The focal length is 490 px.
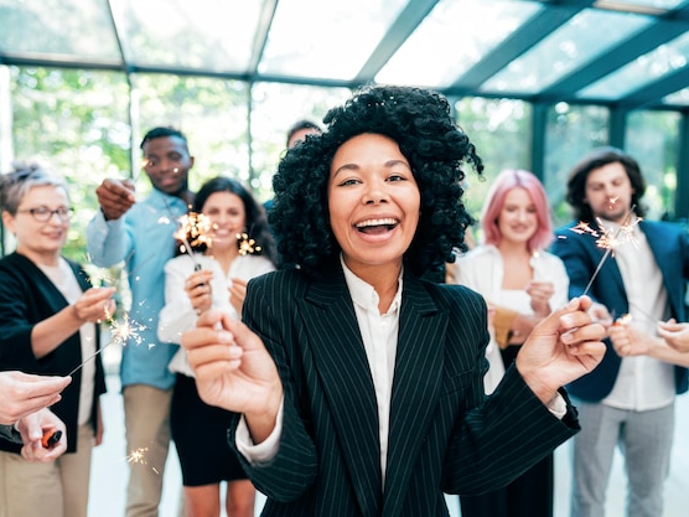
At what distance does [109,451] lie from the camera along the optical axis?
12.3 feet

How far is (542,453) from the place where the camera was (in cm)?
109

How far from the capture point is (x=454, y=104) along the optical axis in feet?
18.1

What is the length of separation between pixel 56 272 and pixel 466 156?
173 centimetres

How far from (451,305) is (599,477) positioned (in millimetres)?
1738

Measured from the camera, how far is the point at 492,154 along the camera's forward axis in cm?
561

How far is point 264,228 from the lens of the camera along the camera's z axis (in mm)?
2369

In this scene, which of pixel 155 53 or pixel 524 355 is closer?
pixel 524 355

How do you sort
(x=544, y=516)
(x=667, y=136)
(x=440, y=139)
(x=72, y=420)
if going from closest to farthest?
(x=440, y=139) → (x=72, y=420) → (x=544, y=516) → (x=667, y=136)

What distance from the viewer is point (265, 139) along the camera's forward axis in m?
5.17

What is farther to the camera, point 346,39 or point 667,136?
point 667,136

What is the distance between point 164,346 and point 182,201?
0.72m

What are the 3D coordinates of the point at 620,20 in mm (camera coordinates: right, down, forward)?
(2315, -1999, 4142)

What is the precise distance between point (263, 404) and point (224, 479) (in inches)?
59.2

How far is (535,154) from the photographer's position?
19.2 ft

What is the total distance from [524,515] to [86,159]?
15.1 feet

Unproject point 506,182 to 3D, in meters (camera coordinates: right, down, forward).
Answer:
(0.86, -0.40, 2.61)

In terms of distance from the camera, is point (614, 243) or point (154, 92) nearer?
point (614, 243)

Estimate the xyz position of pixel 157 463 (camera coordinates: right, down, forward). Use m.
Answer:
(-0.90, 0.99, 2.34)

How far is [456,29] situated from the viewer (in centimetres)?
427

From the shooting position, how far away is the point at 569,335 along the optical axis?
3.40 ft

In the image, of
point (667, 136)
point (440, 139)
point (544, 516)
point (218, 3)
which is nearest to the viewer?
point (440, 139)

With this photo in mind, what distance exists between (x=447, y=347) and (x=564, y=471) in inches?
133
